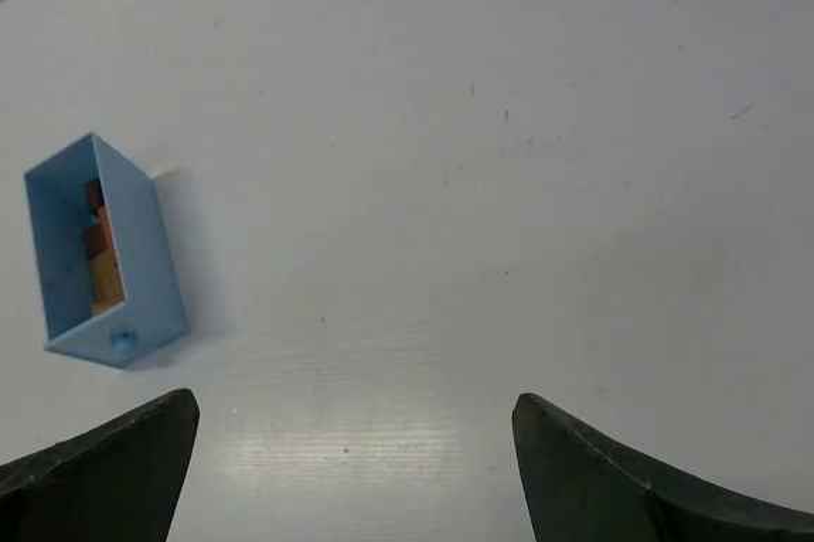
[request] how long the light blue box in real life
1) 48 mm 2) 185 mm 3) 363 mm 4) 95 mm
[reply] 2)
[request] In this picture, how far from the camera is the light blue box?
1) 883 mm 2) 409 mm 3) 189 mm 4) 88 mm
[reply] 2)
